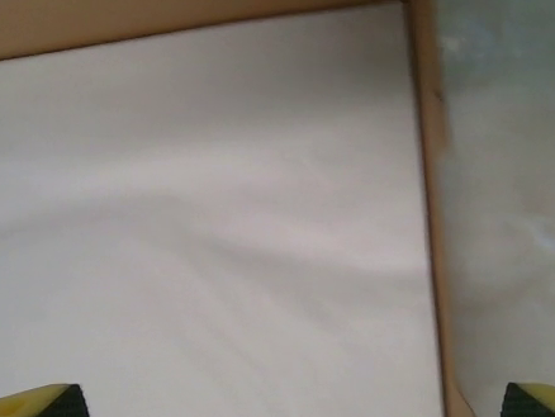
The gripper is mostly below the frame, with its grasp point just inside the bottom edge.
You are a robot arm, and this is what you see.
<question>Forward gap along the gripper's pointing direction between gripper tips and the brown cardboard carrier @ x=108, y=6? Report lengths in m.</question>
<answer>Still 0.127 m.</answer>
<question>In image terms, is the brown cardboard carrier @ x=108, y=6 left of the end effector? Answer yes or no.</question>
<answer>yes</answer>
